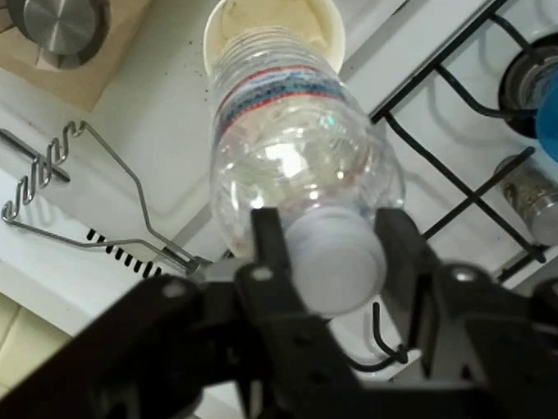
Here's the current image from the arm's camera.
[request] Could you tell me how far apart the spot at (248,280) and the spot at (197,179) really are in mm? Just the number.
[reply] 418
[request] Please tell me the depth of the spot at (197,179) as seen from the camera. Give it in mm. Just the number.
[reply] 536
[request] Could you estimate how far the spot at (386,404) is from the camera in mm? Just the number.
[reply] 94
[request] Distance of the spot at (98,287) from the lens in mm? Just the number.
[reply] 537
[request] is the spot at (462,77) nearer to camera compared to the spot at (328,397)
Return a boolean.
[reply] False
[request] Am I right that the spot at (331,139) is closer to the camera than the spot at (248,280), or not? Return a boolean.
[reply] False
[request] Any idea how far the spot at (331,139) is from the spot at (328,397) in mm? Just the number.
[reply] 125
